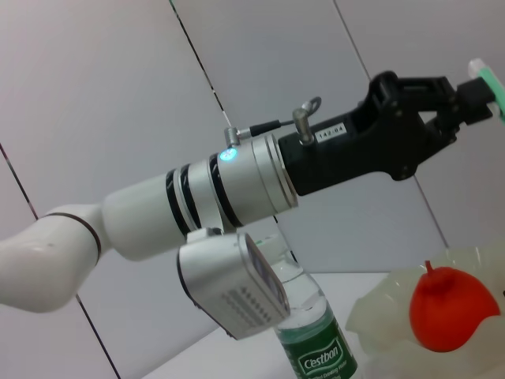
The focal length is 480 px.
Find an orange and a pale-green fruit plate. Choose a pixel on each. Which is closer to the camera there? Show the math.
Orange: at (443, 310), depth ≈ 46.7 cm
Pale-green fruit plate: at (379, 317), depth ≈ 53.1 cm
Comparison: 46.7 < 53.1
Answer: orange
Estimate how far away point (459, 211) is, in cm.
61.7
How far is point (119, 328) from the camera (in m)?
0.850
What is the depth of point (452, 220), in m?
0.632
